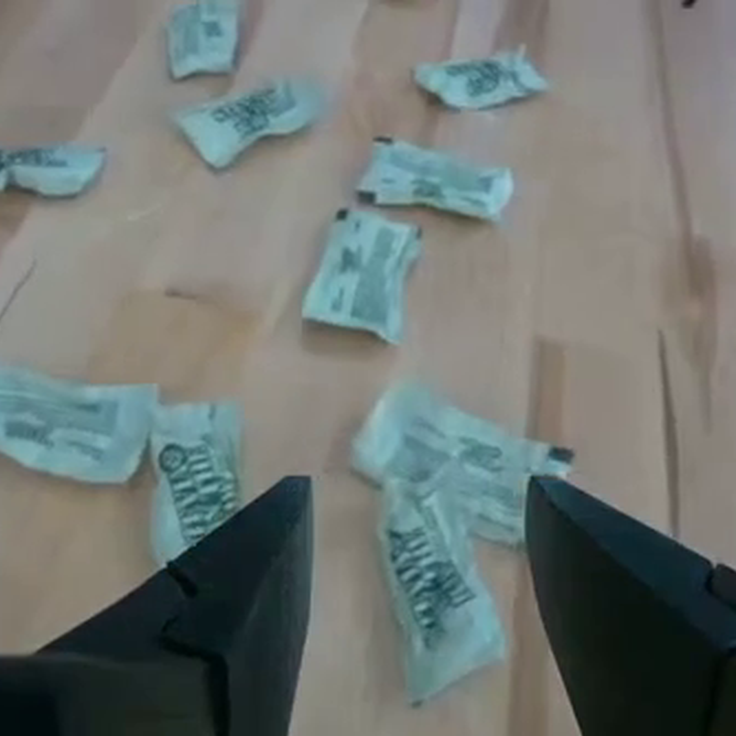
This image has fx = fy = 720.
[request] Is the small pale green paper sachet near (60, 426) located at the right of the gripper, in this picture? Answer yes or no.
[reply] no
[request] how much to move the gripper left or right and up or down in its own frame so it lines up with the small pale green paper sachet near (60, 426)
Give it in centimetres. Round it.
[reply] 10 cm to the left and 2 cm down
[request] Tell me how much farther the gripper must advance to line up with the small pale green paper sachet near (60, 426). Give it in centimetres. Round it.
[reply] approx. 9 cm
